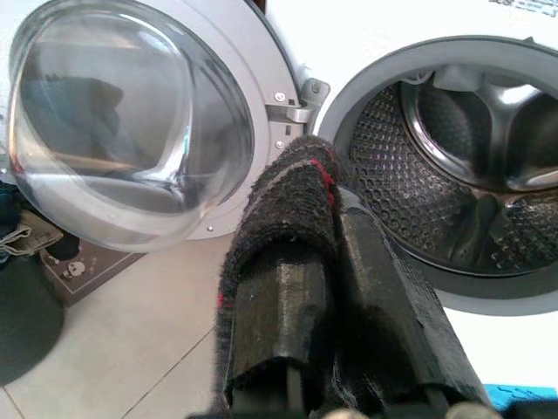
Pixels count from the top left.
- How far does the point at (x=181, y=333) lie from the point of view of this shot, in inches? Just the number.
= 30.1
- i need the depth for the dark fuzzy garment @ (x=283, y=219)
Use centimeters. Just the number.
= 5.9
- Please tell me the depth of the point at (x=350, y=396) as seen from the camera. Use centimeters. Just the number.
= 6.6
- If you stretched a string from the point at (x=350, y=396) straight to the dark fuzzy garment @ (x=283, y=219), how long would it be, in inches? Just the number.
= 1.4
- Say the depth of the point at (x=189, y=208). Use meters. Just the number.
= 0.447
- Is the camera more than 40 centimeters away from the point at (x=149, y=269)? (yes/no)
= yes
